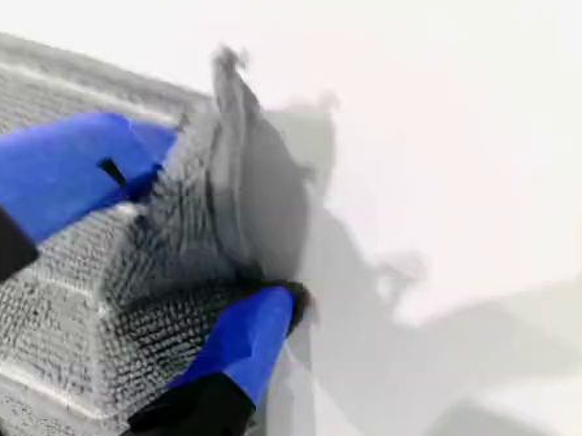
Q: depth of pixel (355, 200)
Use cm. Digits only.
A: 13.0
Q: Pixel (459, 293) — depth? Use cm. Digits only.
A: 12.8
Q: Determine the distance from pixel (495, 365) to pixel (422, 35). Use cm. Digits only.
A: 7.3
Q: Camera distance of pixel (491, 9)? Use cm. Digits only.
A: 10.9
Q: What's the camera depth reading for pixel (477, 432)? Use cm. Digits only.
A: 13.6
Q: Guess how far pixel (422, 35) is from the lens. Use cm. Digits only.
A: 11.4
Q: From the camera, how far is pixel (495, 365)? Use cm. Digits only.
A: 12.9
